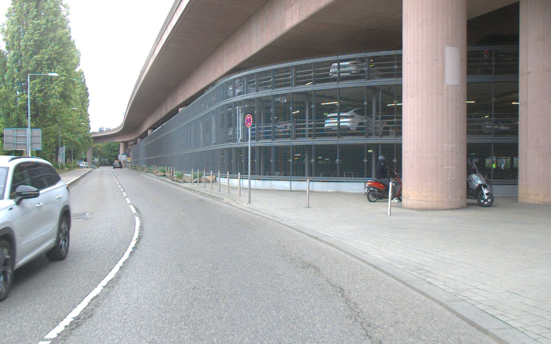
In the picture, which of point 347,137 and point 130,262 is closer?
point 130,262

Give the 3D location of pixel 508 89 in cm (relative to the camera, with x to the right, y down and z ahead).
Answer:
(1178, -398, 2752)

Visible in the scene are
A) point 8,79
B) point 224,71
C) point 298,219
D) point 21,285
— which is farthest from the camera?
point 8,79

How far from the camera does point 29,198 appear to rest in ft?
24.3

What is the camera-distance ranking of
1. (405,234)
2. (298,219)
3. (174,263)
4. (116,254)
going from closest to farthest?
(174,263) → (116,254) → (405,234) → (298,219)

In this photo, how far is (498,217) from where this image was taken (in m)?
13.8

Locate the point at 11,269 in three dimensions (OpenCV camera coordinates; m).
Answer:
(-3.22, 1.14, 6.71)

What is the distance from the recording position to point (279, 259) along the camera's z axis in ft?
27.9

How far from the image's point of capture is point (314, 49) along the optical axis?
1243 inches

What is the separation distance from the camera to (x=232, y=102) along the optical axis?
32981 mm

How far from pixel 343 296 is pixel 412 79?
40.0 feet

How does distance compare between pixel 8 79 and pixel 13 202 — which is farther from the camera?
pixel 8 79

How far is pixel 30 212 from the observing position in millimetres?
7206

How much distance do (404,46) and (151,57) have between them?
128 ft

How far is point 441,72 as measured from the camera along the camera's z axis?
16.7 m

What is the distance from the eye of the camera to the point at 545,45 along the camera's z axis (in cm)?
1836

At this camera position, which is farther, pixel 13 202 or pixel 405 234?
pixel 405 234

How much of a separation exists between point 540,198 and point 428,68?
19.9 feet

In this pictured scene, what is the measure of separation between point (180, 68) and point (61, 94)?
1319 centimetres

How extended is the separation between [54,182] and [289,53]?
25247 mm

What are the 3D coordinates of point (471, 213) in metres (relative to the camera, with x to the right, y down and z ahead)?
(5.40, 1.09, 15.00)

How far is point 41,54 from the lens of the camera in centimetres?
5645

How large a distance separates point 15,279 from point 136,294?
1588mm
